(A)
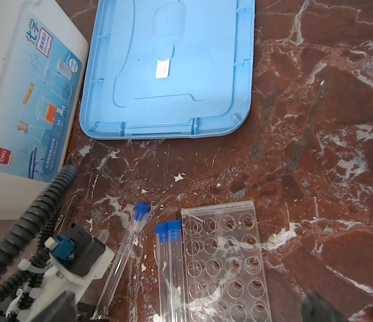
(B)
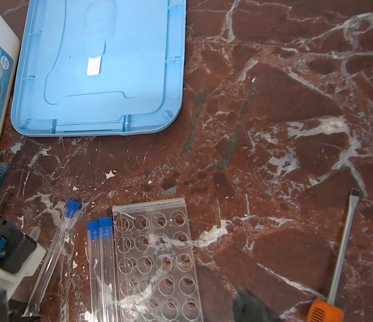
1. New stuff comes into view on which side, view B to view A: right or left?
Left
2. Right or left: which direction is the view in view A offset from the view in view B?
Left
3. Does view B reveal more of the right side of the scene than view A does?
Yes
